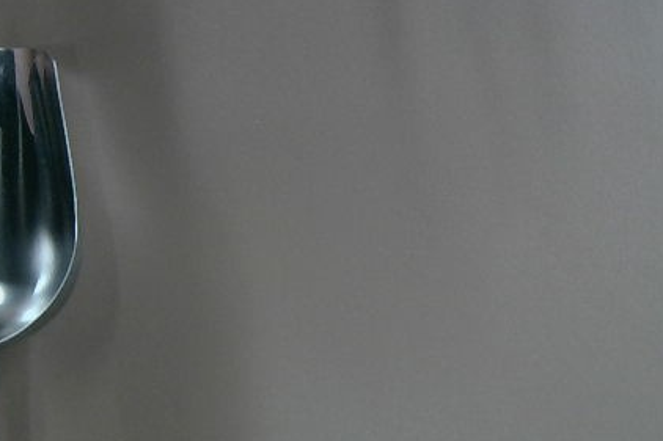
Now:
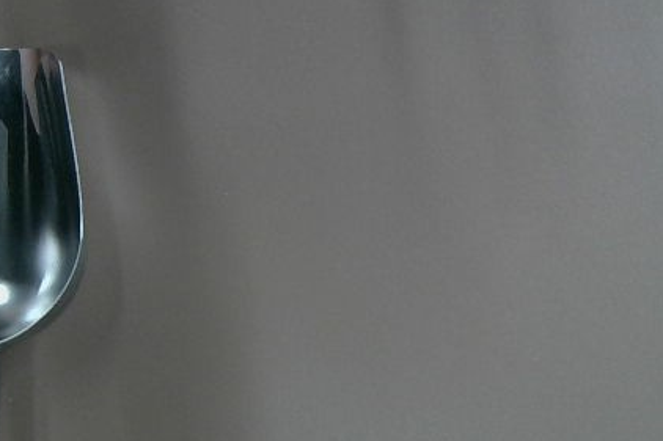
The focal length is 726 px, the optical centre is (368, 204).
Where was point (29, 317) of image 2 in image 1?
[24, 318]
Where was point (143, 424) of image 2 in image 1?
[140, 425]
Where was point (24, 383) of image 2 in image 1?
[20, 384]
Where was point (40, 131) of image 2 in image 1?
[34, 131]
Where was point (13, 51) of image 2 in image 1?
[7, 50]
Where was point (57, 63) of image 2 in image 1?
[51, 63]
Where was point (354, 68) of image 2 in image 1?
[349, 67]
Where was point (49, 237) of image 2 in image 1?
[44, 238]
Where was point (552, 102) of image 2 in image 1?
[548, 101]
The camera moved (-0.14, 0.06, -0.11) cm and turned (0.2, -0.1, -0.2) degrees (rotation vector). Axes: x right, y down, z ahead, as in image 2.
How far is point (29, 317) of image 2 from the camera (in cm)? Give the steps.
Match in image 1: (24, 318)
Lens distortion: small
Corrected for the turn = (24, 318) rotated by (-0.2, 0.1, 0.2) degrees = (25, 319)
Shift in x = 25 - 29 = -4 px, too small to triangulate
Estimated depth ≈ 32.9 cm
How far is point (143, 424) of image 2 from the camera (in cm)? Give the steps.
Match in image 1: (140, 425)
Lens distortion: small
Corrected for the turn = (140, 425) rotated by (-0.2, 0.1, 0.2) degrees = (140, 427)
Shift in x = 140 - 143 = -3 px, too small to triangulate
Estimated depth ≈ 36.3 cm
